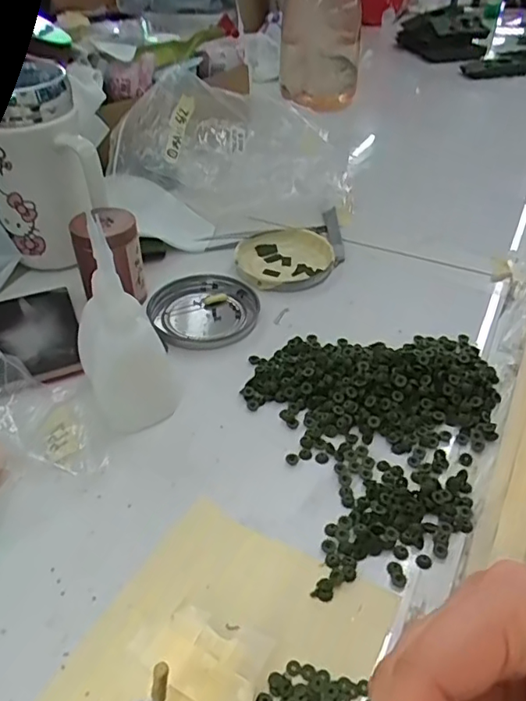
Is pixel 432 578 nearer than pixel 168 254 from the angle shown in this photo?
Yes

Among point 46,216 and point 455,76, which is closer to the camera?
point 46,216

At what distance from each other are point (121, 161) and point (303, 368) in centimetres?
27.9

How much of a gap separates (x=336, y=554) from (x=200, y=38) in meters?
0.560

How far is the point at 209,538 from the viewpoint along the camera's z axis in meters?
0.276

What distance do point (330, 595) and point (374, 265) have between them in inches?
12.05

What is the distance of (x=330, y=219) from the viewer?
516 millimetres

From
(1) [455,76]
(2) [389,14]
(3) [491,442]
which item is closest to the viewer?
(3) [491,442]

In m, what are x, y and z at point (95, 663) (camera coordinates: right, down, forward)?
(-0.069, 0.129, 0.233)

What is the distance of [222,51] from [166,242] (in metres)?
0.263

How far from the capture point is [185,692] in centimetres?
19.5

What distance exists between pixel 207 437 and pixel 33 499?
0.097 m

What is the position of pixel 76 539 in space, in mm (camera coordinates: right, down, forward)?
(-91, 93, 276)

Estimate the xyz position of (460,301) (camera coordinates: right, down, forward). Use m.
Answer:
(0.164, -0.040, 0.466)

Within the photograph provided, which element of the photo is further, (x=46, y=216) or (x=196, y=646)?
(x=46, y=216)

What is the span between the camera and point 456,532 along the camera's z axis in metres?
0.278

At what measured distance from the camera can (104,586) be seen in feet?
0.846

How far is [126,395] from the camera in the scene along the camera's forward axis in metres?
0.309

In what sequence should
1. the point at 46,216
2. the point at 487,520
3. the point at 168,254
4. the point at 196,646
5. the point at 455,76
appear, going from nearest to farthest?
the point at 196,646 → the point at 487,520 → the point at 46,216 → the point at 168,254 → the point at 455,76

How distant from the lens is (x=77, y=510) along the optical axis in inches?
11.36

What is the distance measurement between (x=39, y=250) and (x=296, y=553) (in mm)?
308

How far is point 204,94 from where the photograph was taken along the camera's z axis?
1.727 feet

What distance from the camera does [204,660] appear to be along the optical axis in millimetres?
202
